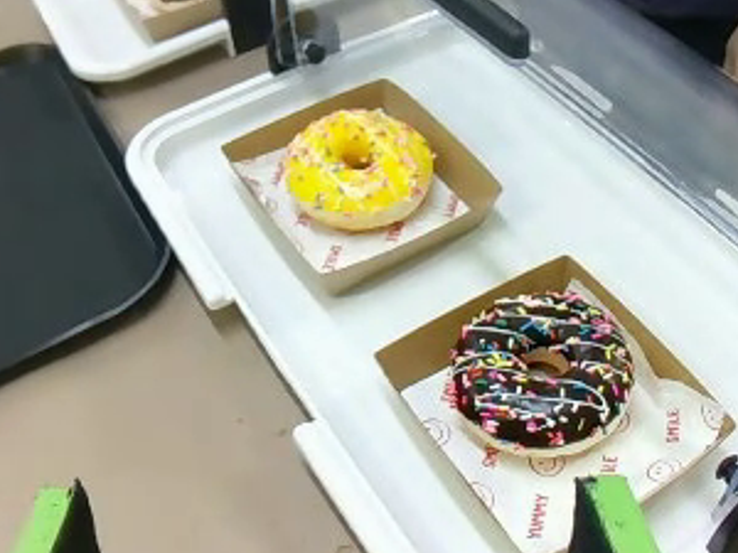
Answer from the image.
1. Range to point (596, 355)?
Approx. 43.8 cm
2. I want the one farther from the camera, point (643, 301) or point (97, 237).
Point (97, 237)
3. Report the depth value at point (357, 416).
Approx. 47.8 cm
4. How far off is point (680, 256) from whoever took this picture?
Approx. 49.3 cm
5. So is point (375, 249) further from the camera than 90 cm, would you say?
Nope
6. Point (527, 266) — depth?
Approx. 51.3 cm
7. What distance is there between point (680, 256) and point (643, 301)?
Approx. 3.7 cm
